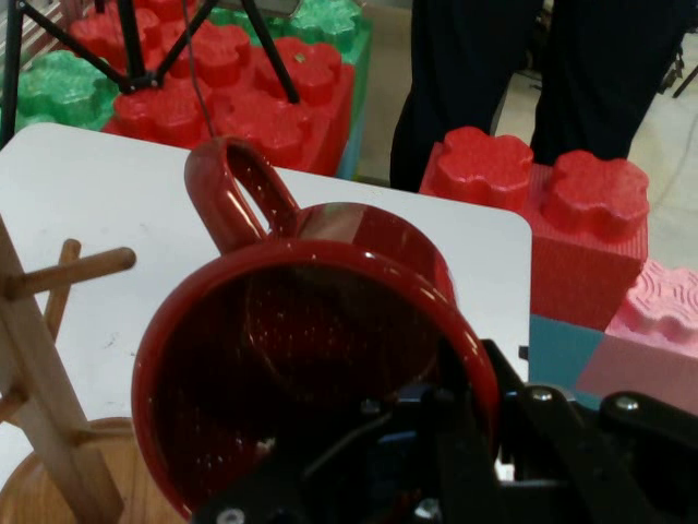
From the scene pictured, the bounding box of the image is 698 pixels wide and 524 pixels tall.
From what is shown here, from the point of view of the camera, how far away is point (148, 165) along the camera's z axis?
74.7cm

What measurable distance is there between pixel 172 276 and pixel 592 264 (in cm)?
52.6

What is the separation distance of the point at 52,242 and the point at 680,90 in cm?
226.3

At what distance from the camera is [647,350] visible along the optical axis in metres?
0.927

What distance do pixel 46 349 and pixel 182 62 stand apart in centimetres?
74.3

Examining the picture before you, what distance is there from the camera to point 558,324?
3.089 ft

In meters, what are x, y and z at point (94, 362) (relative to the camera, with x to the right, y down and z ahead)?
(-0.219, 0.087, 0.571)

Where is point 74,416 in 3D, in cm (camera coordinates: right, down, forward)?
(-15.1, 8.5, 36.6)

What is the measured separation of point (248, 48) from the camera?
1.040m

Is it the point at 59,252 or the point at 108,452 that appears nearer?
the point at 108,452

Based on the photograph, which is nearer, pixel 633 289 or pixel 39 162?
pixel 39 162

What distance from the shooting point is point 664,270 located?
37.93 inches

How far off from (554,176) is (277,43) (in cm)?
46.9

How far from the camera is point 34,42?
3.236ft

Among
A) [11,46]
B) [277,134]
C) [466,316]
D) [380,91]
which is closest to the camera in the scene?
[466,316]

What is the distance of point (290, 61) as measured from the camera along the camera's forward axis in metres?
0.998

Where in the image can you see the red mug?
[316, 360]

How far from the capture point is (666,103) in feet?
7.522
